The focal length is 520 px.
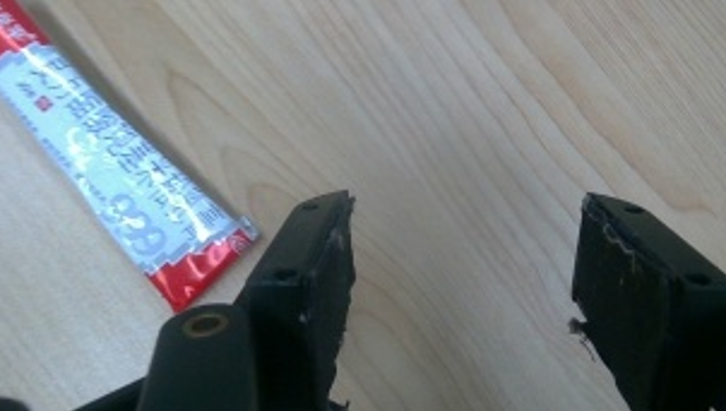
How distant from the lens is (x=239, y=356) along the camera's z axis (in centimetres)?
6.5

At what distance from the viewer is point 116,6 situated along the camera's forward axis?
7.09 inches

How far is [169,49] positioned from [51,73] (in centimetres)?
3.6

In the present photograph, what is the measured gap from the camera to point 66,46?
0.578 ft

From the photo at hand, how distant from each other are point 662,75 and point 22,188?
226 mm

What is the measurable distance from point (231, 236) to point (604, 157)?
134 millimetres

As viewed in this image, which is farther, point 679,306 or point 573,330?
point 573,330

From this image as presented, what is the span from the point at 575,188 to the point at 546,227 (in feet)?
0.06

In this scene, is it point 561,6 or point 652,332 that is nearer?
point 652,332

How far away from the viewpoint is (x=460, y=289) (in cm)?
17.3

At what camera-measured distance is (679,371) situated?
0.227 feet

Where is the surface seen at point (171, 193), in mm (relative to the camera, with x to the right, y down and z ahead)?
(-55, -3, 157)

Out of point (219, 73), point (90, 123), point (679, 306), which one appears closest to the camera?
point (679, 306)

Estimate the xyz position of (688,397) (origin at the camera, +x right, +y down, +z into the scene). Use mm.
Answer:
(47, 28, 70)

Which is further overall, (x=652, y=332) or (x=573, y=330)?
(x=573, y=330)

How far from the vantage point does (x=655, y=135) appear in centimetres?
19.0

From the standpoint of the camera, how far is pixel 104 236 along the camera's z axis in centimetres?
16.6

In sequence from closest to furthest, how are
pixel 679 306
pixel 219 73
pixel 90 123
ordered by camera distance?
pixel 679 306, pixel 90 123, pixel 219 73

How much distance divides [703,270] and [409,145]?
0.12m

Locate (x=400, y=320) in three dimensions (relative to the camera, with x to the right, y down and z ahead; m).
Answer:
(0.013, 0.038, 0.169)

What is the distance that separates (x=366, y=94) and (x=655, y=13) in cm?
12.4

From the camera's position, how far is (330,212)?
9.8cm

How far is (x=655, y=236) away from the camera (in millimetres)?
79
